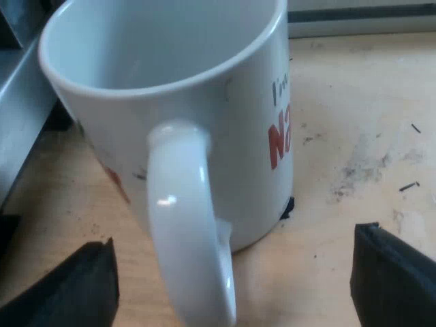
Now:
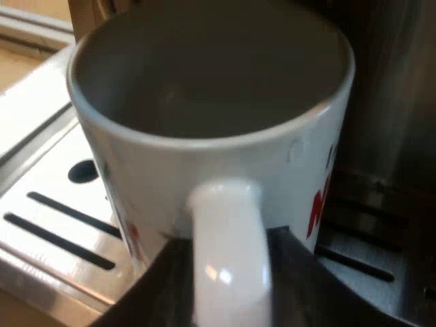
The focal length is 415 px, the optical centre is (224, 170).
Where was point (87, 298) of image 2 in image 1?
out of view
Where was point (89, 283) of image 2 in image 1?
out of view
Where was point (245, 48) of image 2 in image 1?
out of view
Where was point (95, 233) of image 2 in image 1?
out of view
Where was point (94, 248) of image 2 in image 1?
out of view
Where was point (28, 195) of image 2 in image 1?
out of view
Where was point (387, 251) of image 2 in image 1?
out of view
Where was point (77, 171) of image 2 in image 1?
out of view
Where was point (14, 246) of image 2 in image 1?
out of view
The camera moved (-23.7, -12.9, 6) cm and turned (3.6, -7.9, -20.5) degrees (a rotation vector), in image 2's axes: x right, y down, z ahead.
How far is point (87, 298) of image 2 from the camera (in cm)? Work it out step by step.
Same point in image 1: out of view, so can't triangulate
Estimated depth ≈ 18.1 cm
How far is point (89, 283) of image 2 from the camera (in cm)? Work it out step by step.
Same point in image 1: out of view, so can't triangulate
Estimated depth ≈ 18.5 cm
